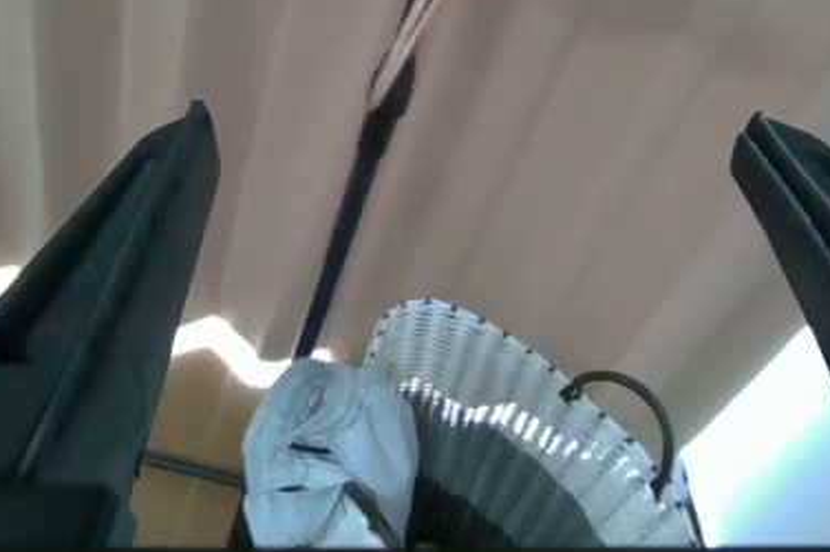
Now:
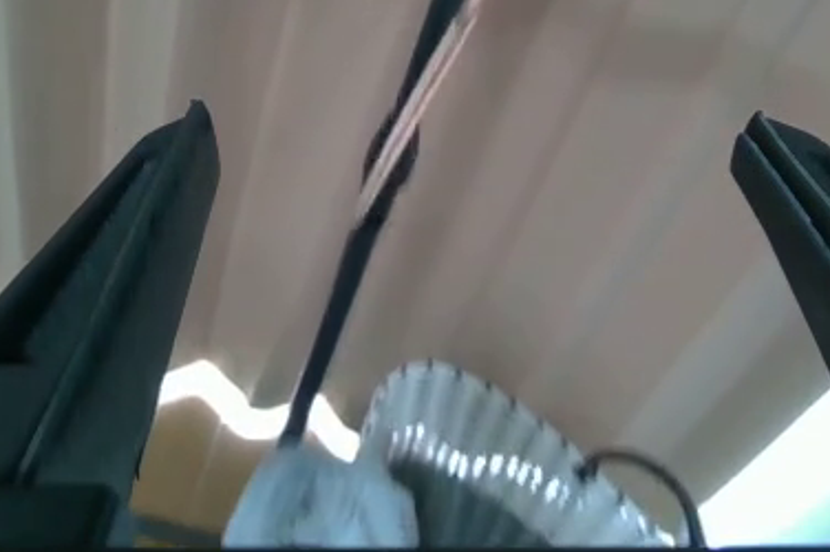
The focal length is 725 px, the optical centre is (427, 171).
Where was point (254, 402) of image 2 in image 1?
[262, 355]
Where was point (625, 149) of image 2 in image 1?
[607, 103]
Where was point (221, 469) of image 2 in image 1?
[231, 415]
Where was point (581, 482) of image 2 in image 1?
[567, 404]
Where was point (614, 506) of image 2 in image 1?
[597, 424]
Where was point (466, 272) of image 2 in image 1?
[461, 226]
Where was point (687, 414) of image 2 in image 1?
[672, 362]
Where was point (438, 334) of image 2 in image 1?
[435, 288]
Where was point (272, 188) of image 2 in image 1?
[278, 144]
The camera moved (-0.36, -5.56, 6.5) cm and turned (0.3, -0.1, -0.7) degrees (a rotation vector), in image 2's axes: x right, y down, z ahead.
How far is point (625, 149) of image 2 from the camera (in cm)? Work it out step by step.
Same point in image 1: (607, 103)
Lens distortion: small
Without the rotation = (607, 103) rotated by (-0.3, 0.1, 0.7) degrees = (609, 109)
Parallax in y = 109 − 149 = -40 px
Pixels from centre = 109 − 171 = -62 px
Depth = (focal length × move down − pixels from centre × move ahead) ÷ parallax = (725 × (-5.56) − (-62) × 6.5) ÷ (-40) = (-4031 − (-403)) ÷ (-40) = -3628 ÷ (-40) = 90.7 cm
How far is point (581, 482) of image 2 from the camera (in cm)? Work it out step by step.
Same point in image 1: (567, 404)
Lens distortion: small
Without the rotation = (567, 404) rotated by (-0.3, 0.1, 0.7) degrees = (566, 410)
Parallax in y = 410 − 482 = -72 px
Pixels from centre = 410 − 171 = 239 px
Depth = (focal length × move down − pixels from centre × move ahead) ÷ parallax = (725 × (-5.56) − 239 × 6.5) ÷ (-72) = (-4031 − 1553.5) ÷ (-72) = -5584.5 ÷ (-72) = 77.6 cm
